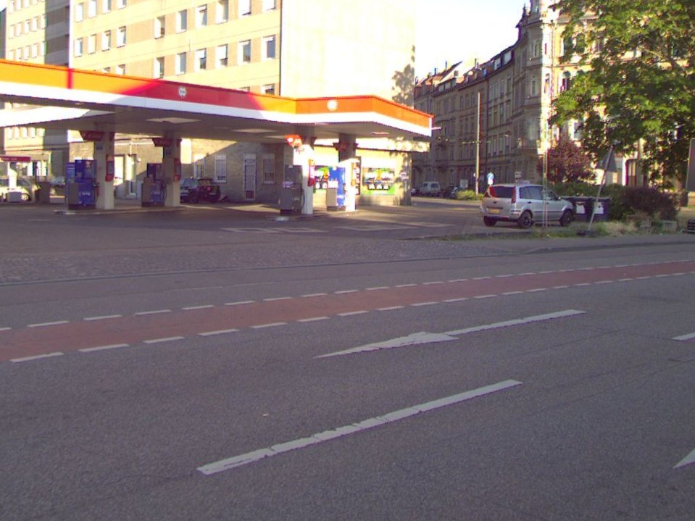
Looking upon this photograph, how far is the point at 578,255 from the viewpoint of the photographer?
18915 millimetres

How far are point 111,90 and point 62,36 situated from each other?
52995 mm

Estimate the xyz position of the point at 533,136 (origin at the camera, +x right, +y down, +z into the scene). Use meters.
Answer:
(18.01, -11.89, 73.87)

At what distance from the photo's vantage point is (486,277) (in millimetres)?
13343

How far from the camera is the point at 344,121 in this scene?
28425 millimetres

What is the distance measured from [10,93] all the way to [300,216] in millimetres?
12290

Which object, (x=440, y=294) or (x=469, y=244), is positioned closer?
(x=440, y=294)

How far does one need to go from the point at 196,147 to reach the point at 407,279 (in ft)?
116

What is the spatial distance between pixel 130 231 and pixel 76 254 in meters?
5.53

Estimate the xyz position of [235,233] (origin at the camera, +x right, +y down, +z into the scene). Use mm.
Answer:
(-3104, -698, 19636)

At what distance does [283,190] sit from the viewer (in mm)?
27923

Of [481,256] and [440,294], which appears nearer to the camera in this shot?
[440,294]

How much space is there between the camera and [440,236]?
21.2m

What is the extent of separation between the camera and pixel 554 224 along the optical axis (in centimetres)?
2643

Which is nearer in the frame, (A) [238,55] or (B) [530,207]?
(B) [530,207]

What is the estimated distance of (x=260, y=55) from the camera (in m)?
41.3

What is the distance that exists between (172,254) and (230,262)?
142 cm

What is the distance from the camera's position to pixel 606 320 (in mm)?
9068

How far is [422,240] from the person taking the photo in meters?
20.2

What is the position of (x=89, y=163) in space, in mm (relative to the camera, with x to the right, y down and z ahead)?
(-10131, -3619, 27005)

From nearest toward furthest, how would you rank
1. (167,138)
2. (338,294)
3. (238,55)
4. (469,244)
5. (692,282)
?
(338,294)
(692,282)
(469,244)
(167,138)
(238,55)

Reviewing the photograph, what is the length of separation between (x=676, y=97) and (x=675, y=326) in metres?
27.9

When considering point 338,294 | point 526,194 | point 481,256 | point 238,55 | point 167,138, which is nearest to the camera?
point 338,294
